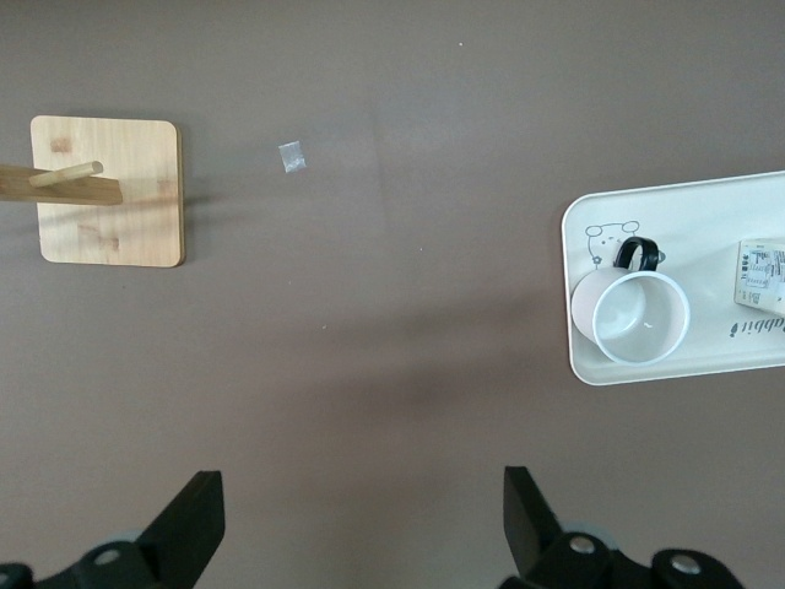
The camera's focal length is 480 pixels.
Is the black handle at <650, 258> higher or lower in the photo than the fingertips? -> Higher.
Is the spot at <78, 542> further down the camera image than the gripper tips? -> Yes.
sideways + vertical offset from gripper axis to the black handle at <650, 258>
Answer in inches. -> 10.1 in right, 3.0 in up.
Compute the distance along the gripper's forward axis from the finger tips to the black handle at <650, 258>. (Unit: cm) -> 30.4 cm.
